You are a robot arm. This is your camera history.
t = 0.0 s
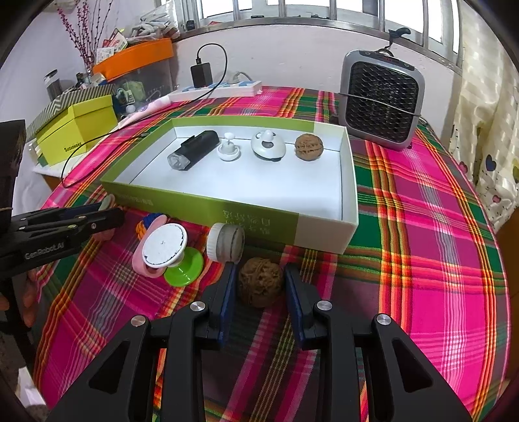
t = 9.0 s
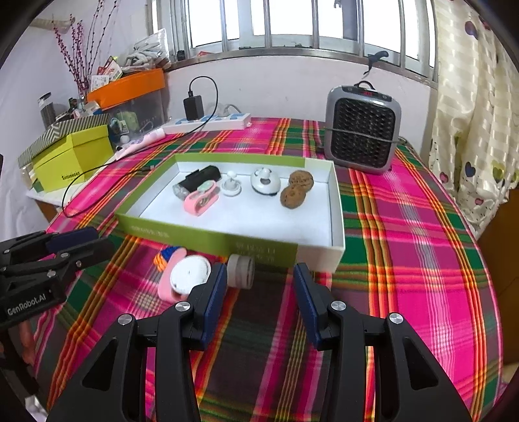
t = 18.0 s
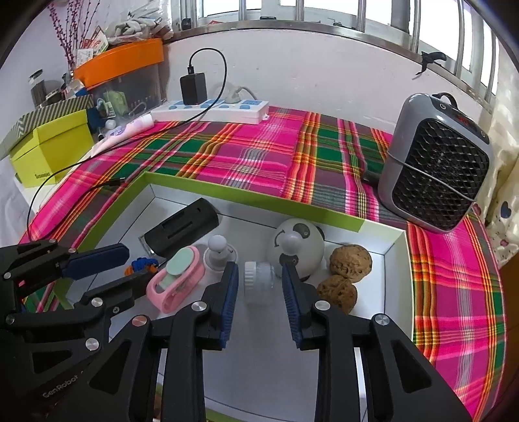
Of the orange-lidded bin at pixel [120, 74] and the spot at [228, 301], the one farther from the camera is the orange-lidded bin at pixel [120, 74].
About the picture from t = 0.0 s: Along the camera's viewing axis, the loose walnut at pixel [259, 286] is 0.106m out.
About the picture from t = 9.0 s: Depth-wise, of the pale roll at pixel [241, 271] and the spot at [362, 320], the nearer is the spot at [362, 320].
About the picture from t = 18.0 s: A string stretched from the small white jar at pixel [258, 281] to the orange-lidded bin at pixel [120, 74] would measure 0.516m.
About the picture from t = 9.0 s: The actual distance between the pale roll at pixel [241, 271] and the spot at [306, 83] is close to 0.569m.
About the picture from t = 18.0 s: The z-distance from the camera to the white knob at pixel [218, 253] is 0.128m.
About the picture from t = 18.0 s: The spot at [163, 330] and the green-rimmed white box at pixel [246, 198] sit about 0.112m from each other.
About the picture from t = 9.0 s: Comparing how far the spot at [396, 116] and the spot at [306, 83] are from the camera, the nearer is the spot at [396, 116].
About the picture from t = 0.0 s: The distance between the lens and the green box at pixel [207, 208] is 0.136m.
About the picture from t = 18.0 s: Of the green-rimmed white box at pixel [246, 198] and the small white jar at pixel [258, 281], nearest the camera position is the small white jar.
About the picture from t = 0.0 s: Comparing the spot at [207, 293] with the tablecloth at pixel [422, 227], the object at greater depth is the tablecloth at pixel [422, 227].
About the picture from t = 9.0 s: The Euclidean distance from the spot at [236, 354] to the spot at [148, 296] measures 0.096m.
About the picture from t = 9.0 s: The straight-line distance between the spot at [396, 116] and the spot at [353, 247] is 0.200m.
